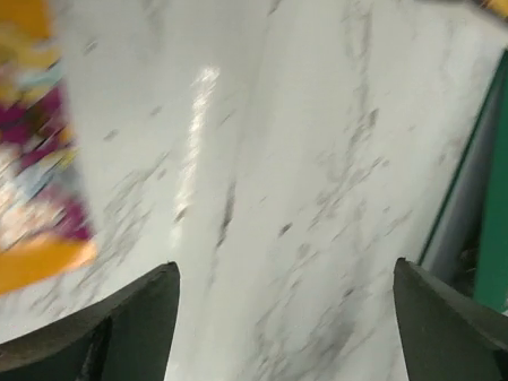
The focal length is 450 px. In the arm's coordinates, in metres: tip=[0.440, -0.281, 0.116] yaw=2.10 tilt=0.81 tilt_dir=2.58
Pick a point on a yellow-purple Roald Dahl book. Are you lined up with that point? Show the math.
Yellow-purple Roald Dahl book: pixel (3, 208)
Spot straight below the gripper: (143, 179)
Error right in the picture ≈ -0.061 m
Error up in the picture ≈ 0.015 m (measured parallel to the ground, though from here the point appears below the landing spot)
Picture right, in the arm's axes = (cos(yaw), sin(yaw)) = (cos(2.10), sin(2.10)) = (-0.505, 0.863)
Picture up, in the arm's axes = (-sin(yaw), cos(yaw)) = (-0.863, -0.505)
Move = error right * picture right + error up * picture up = -0.061 * (-0.505, 0.863) + 0.015 * (-0.863, -0.505) = (0.018, -0.060) m
Target = tip + move = (0.440, -0.281) + (0.018, -0.060) = (0.458, -0.341) m
Length of the move = sqrt(0.018^2 + (-0.060)^2) = 0.063 m
Lined up (within 0.02 m)? 0.063 >= 0.02, so no
